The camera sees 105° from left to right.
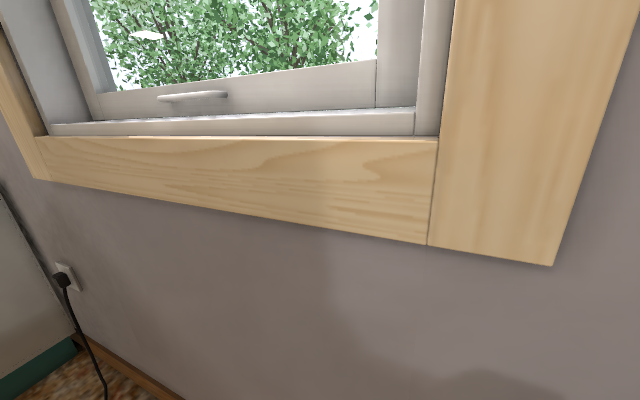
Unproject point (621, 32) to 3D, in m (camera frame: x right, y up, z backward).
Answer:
(0.157, 0.087, -0.129)

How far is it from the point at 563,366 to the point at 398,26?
0.349 metres

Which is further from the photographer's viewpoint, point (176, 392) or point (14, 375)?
point (14, 375)

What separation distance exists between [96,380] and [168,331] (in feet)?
1.780

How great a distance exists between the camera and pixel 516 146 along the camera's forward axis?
165 millimetres

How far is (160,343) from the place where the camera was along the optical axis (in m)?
0.619

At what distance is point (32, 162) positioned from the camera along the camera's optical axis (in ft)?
1.695

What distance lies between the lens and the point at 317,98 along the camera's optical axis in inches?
12.02

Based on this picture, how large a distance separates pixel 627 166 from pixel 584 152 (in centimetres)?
3.8

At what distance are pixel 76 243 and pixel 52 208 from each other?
101 millimetres

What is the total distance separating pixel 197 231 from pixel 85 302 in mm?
713

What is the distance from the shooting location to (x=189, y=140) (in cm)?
29.5

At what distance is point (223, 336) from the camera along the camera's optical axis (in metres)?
0.468

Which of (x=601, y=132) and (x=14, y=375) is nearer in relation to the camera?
(x=601, y=132)

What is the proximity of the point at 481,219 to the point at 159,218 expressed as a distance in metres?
0.458

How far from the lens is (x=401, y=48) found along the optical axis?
250 mm

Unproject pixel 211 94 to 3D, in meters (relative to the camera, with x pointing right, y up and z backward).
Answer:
(-0.149, 0.145, -0.341)

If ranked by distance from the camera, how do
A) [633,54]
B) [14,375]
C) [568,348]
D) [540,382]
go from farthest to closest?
1. [14,375]
2. [540,382]
3. [568,348]
4. [633,54]

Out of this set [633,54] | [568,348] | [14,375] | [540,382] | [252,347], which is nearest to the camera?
[633,54]

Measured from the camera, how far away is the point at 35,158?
1.651 ft

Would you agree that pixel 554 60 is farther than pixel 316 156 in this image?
No

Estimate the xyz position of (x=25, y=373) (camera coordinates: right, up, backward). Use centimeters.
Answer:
(-94.0, -55.4, -79.1)

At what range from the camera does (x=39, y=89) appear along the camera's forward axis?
0.459m
